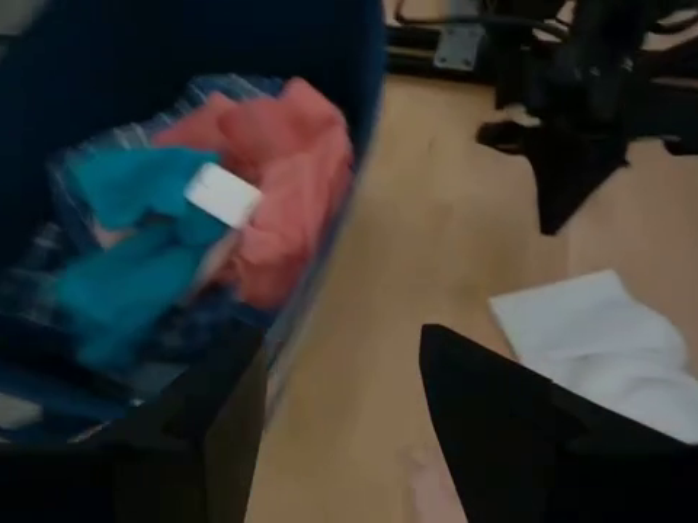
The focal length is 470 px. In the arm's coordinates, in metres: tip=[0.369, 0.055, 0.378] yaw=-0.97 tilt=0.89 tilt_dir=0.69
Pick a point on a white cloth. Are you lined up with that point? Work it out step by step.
White cloth: at (588, 336)
Spot straight below the gripper: (360, 492)
Gap right in the image ≈ 0.231 m
Gap up in the image ≈ 0.135 m
Image right, in the arm's axes = (cos(yaw), sin(yaw)) = (cos(-0.97), sin(-0.97)) = (0.565, -0.825)
Image up, in the arm's axes = (-sin(yaw), cos(yaw)) = (0.825, 0.565)
Move = gap right * image right + gap up * image up = 0.231 * (0.565, -0.825) + 0.135 * (0.825, 0.565) = (0.242, -0.114) m
Target = tip + move = (0.369, 0.055) + (0.242, -0.114) = (0.611, -0.059) m
Distance to move = sqrt(0.242^2 + (-0.114)^2) = 0.268 m
Lined up (within 0.02 m)? 0.268 >= 0.02, so no
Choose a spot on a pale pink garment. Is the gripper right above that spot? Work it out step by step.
Pale pink garment: at (278, 137)
Spot straight below the gripper: (360, 492)
Gap right in the image ≈ -0.047 m
Gap up in the image ≈ 0.230 m
Image right, in the arm's axes = (cos(yaw), sin(yaw)) = (cos(-0.97), sin(-0.97)) = (0.565, -0.825)
Image up, in the arm's axes = (-sin(yaw), cos(yaw)) = (0.825, 0.565)
Move = gap right * image right + gap up * image up = -0.047 * (0.565, -0.825) + 0.230 * (0.825, 0.565) = (0.163, 0.169) m
Target = tip + move = (0.369, 0.055) + (0.163, 0.169) = (0.532, 0.224) m
Distance to move = sqrt(0.163^2 + 0.169^2) = 0.235 m
Lined up (within 0.02 m)? 0.235 >= 0.02, so no
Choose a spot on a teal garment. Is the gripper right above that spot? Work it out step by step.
Teal garment: at (117, 289)
Spot straight below the gripper: (360, 492)
Gap right in the image ≈ -0.169 m
Gap up in the image ≈ 0.121 m
Image right, in the arm's axes = (cos(yaw), sin(yaw)) = (cos(-0.97), sin(-0.97)) = (0.565, -0.825)
Image up, in the arm's axes = (-sin(yaw), cos(yaw)) = (0.825, 0.565)
Move = gap right * image right + gap up * image up = -0.169 * (0.565, -0.825) + 0.121 * (0.825, 0.565) = (0.004, 0.208) m
Target = tip + move = (0.369, 0.055) + (0.004, 0.208) = (0.373, 0.263) m
Distance to move = sqrt(0.004^2 + 0.208^2) = 0.208 m
Lined up (within 0.02 m)? 0.208 >= 0.02, so no
